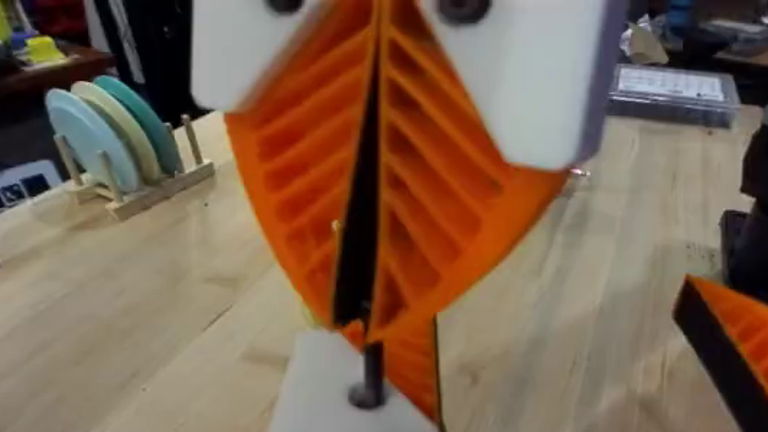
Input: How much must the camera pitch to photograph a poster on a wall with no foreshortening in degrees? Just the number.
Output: 31
